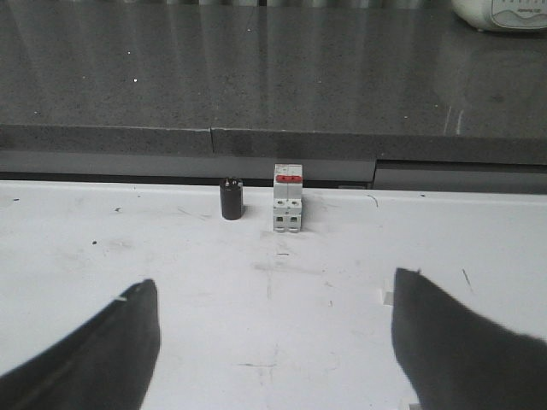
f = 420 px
- more remote of the spot at pixel (502, 290) and the spot at pixel (314, 45): The spot at pixel (314, 45)
- sensor-to-spot at pixel (29, 260) distance: 0.50 m
- camera range to the spot at pixel (126, 325): 0.09 m
- farther from viewpoint the spot at pixel (496, 20) vs the spot at pixel (314, 390): The spot at pixel (496, 20)
